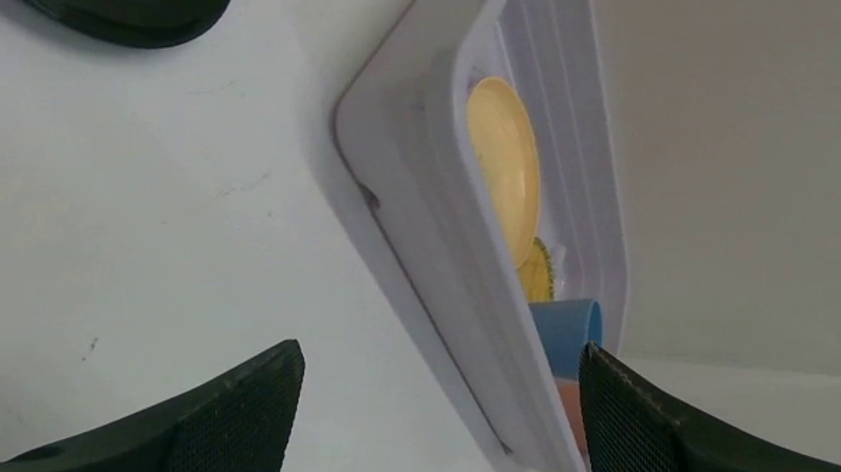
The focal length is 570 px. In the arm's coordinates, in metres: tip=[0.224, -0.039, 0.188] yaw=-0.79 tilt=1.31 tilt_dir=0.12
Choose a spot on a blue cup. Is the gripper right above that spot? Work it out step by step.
Blue cup: pixel (569, 324)
Going straight down, the gripper lands at: (30, 324)
Error right in the picture ~ 0.412 m
Error up in the picture ~ -0.021 m
Picture right, in the arm's axes = (cos(yaw), sin(yaw)) = (cos(-0.79), sin(-0.79)) = (0.704, -0.710)
Picture up, in the arm's axes = (-sin(yaw), cos(yaw)) = (0.710, 0.704)
Move = error right * picture right + error up * picture up = 0.412 * (0.704, -0.710) + (-0.021) * (0.710, 0.704) = (0.275, -0.307) m
Goal = tip + move = (0.224, -0.039) + (0.275, -0.307) = (0.499, -0.346) m
Length of the move = sqrt(0.275**2 + (-0.307)**2) = 0.412 m
Lined up (within 0.02 m)? 0.412 >= 0.02, so no
